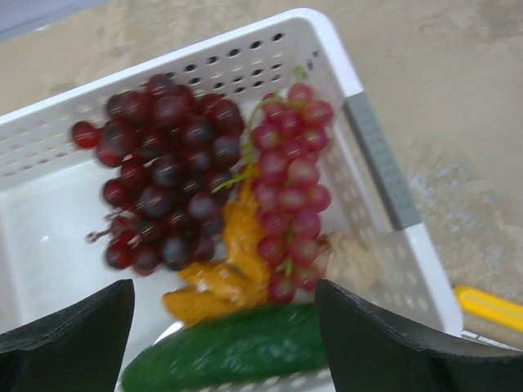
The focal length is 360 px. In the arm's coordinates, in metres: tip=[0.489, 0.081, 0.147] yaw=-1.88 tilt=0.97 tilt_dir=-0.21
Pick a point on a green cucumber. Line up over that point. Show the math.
Green cucumber: pixel (235, 351)
Going straight down, the gripper lands at: (243, 286)
Offset right in the image ≈ -0.002 m
Offset up in the image ≈ -0.036 m
Image right, in the arm's axes = (cos(yaw), sin(yaw)) = (cos(-1.88), sin(-1.88)) = (-0.304, -0.953)
Image up, in the arm's axes = (-sin(yaw), cos(yaw)) = (0.953, -0.304)
Move = offset right × image right + offset up × image up = -0.002 × (-0.304, -0.953) + (-0.036) × (0.953, -0.304) = (-0.034, 0.013) m
Target = tip + move = (0.489, 0.081) + (-0.034, 0.013) = (0.455, 0.094) m
Length of the move = √((-0.034)² + 0.013²) = 0.036 m
Lined up before moving (within 0.02 m)? 0.036 ≥ 0.02, so no
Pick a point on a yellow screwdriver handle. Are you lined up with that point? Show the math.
Yellow screwdriver handle: pixel (513, 314)
Going straight down, the gripper lands at: (243, 286)
Offset right in the image ≈ 0.180 m
Offset up in the image ≈ -0.020 m
Image right, in the arm's axes = (cos(yaw), sin(yaw)) = (cos(-1.88), sin(-1.88)) = (-0.304, -0.953)
Image up, in the arm's axes = (-sin(yaw), cos(yaw)) = (0.953, -0.304)
Move = offset right × image right + offset up × image up = 0.180 × (-0.304, -0.953) + (-0.020) × (0.953, -0.304) = (-0.074, -0.165) m
Target = tip + move = (0.489, 0.081) + (-0.074, -0.165) = (0.415, -0.084) m
Length of the move = √((-0.074)² + (-0.165)²) = 0.181 m
Lined up (within 0.02 m)? 0.181 ≥ 0.02, so no
